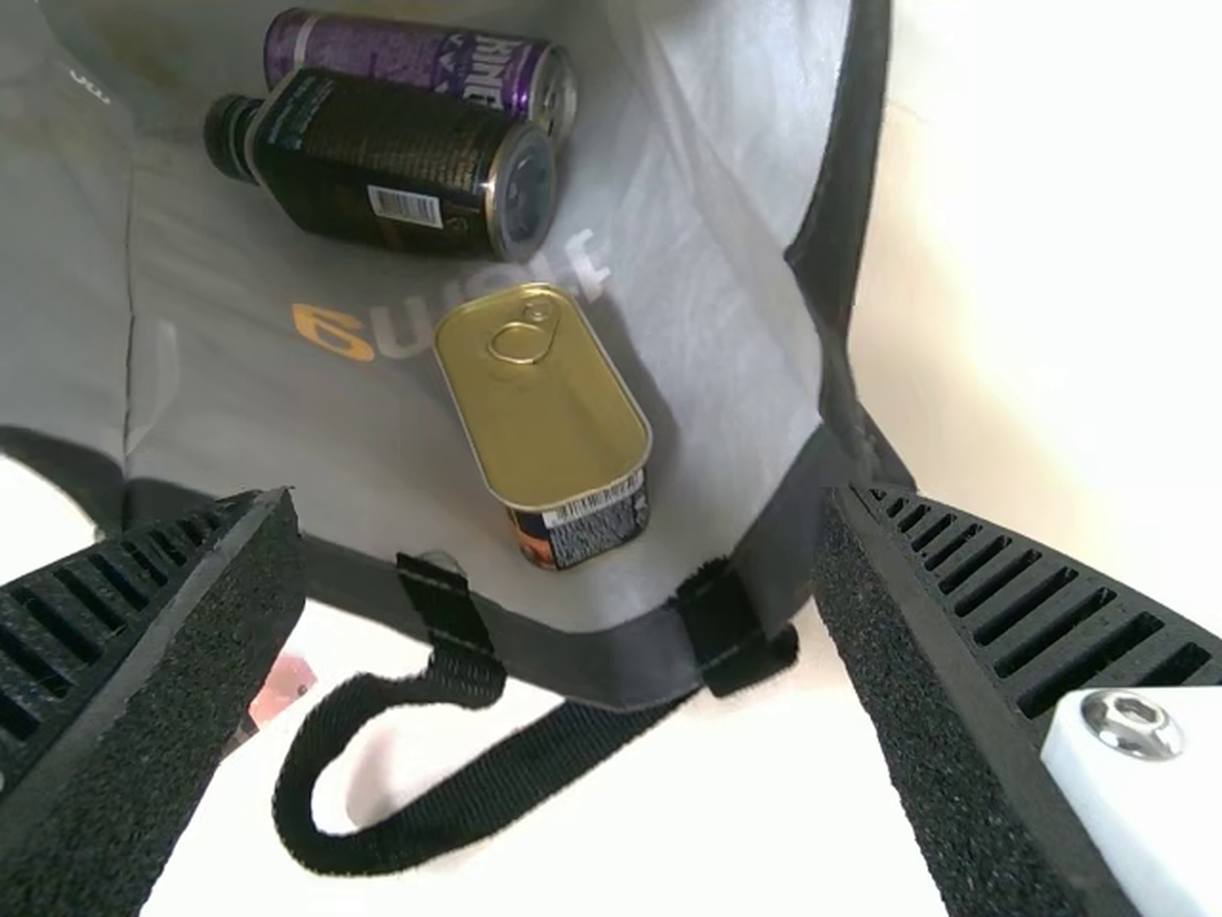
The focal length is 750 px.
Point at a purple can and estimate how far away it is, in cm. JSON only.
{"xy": [379, 54], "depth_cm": 33.8}
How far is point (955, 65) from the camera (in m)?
0.340
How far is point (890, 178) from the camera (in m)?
0.355
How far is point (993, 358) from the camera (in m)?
0.306
